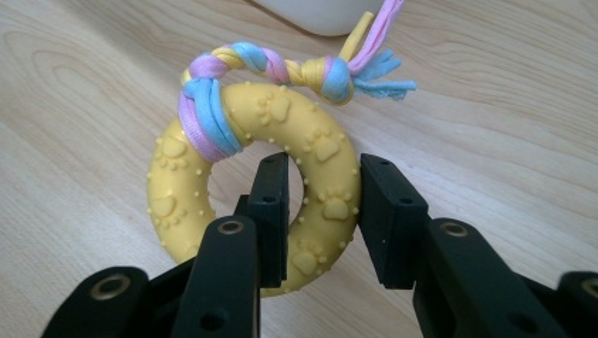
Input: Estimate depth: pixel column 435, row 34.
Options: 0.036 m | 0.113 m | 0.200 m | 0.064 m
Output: 0.200 m
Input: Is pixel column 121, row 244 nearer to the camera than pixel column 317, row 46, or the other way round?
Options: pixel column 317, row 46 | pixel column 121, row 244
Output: pixel column 121, row 244
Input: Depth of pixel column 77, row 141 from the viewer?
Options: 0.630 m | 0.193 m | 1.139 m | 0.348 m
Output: 0.193 m
